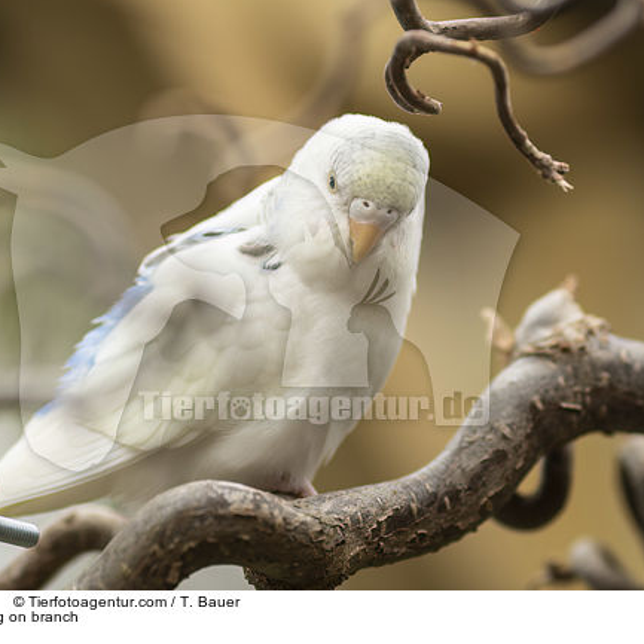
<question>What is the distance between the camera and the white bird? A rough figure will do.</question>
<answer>Measured from the camera, the white bird is 288 millimeters away.</answer>
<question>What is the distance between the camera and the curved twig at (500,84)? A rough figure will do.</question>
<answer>Measured from the camera, the curved twig at (500,84) is 262 millimeters away.</answer>
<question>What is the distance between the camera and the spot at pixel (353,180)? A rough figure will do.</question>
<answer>Measured from the camera, the spot at pixel (353,180) is 273 millimeters away.</answer>
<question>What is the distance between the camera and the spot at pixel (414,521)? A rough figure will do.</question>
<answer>Measured from the camera, the spot at pixel (414,521) is 292 millimeters away.</answer>
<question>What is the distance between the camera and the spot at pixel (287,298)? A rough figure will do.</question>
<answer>Measured from the camera, the spot at pixel (287,298) is 289 millimeters away.</answer>
